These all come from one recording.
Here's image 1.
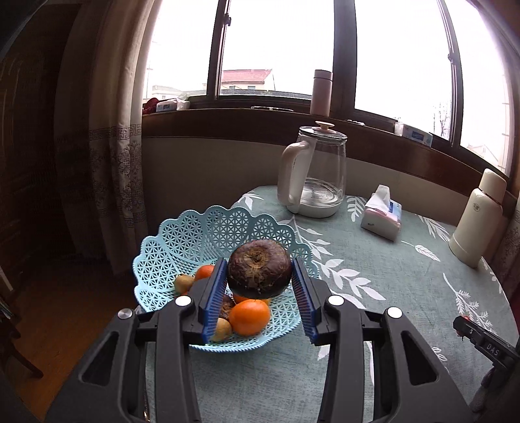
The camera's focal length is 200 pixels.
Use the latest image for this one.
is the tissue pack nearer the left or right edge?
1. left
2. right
2
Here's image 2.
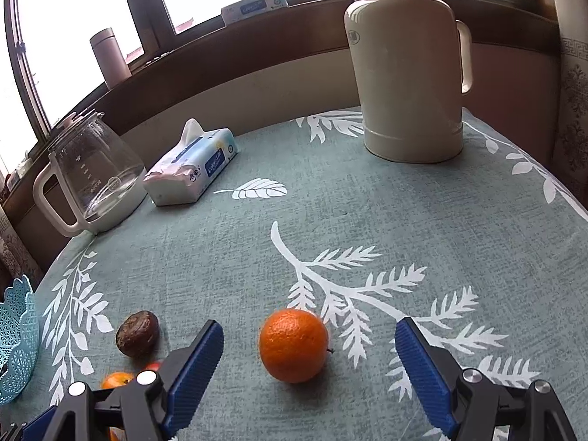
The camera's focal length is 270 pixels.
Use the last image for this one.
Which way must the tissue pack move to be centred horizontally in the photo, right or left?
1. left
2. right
2
